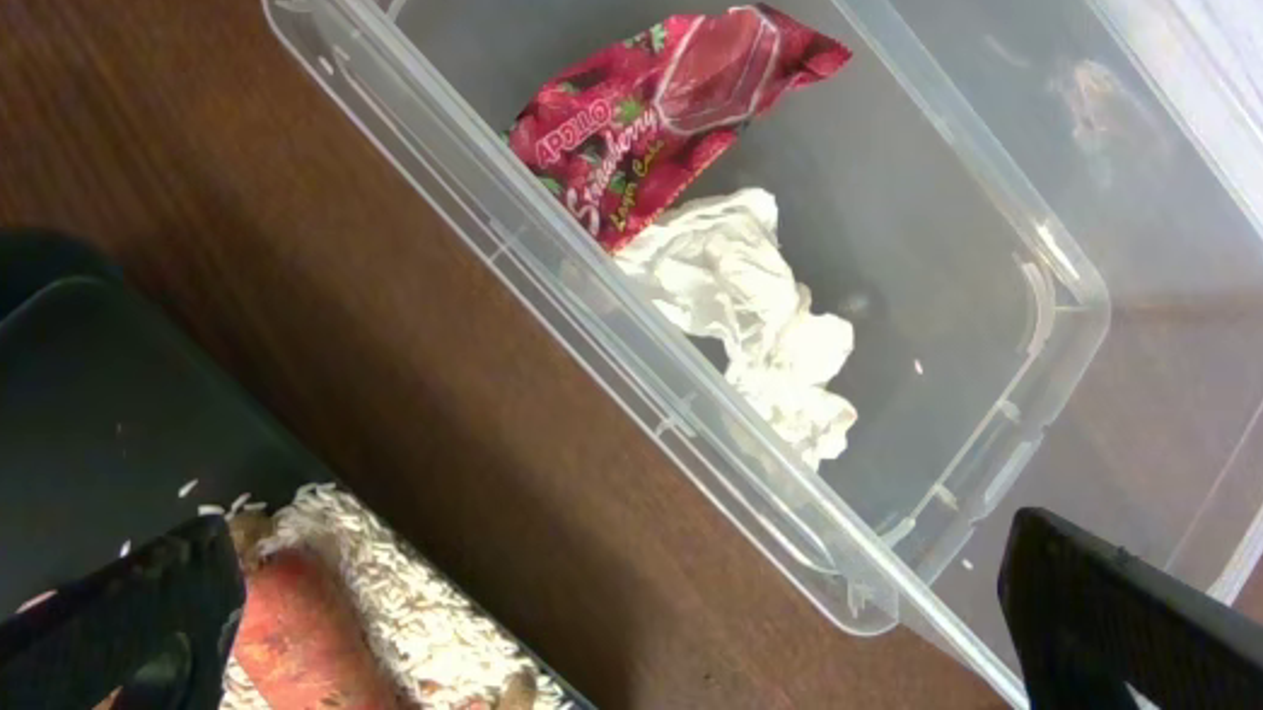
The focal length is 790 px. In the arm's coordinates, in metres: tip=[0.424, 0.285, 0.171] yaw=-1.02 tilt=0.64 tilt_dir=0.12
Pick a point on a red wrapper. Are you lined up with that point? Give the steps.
Red wrapper: pixel (638, 114)
Going straight down, the gripper lands at: (467, 434)
Gap right in the image ≈ 0.054 m
Gap up in the image ≈ 0.111 m
Image right, in the arm's axes = (cos(yaw), sin(yaw)) = (cos(-1.02), sin(-1.02)) = (0.523, -0.852)
Image up, in the arm's axes = (-sin(yaw), cos(yaw)) = (0.852, 0.523)
Move = gap right × image right + gap up × image up = 0.054 × (0.523, -0.852) + 0.111 × (0.852, 0.523) = (0.123, 0.012) m
Target = tip + move = (0.424, 0.285) + (0.123, 0.012) = (0.547, 0.297) m
Length of the move = √(0.123² + 0.012²) = 0.124 m
Lined up (within 0.02 m)? 0.124 ≥ 0.02, so no
